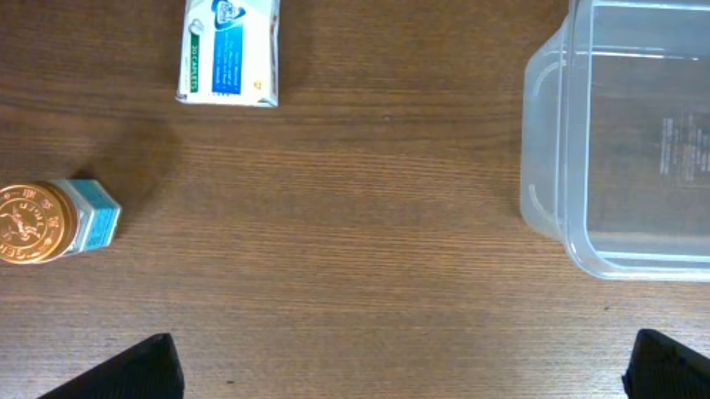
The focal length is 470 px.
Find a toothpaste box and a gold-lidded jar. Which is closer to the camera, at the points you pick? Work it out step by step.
Toothpaste box: at (230, 14), depth: about 24.0 cm
Gold-lidded jar: at (44, 218), depth: about 21.5 cm
Depths: 21.5 < 24.0
Closer: gold-lidded jar
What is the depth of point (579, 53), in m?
0.188
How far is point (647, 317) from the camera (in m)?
0.295
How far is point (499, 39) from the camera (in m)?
0.287
